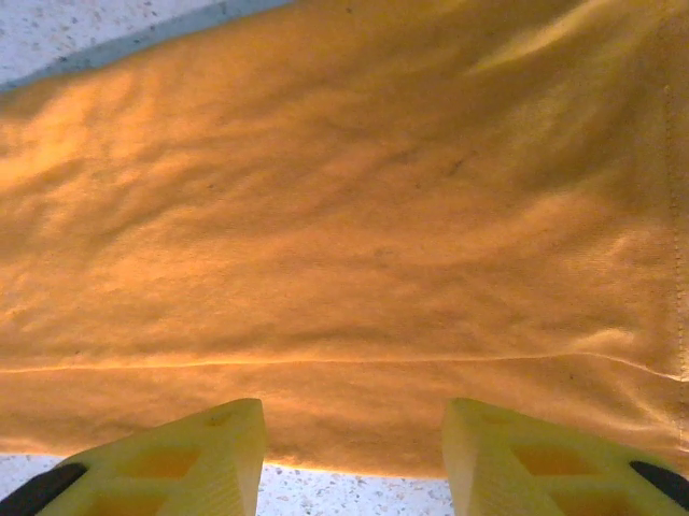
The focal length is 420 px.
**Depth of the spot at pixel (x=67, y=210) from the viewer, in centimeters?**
approximately 18.8 centimeters

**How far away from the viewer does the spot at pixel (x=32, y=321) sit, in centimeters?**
approximately 21.5 centimeters

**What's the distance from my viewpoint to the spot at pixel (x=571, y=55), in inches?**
approximately 5.0 inches

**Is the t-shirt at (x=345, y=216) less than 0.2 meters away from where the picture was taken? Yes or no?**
yes

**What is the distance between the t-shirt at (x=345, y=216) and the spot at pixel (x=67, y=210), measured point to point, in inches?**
approximately 5.1 inches

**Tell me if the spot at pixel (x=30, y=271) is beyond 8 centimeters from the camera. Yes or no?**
yes

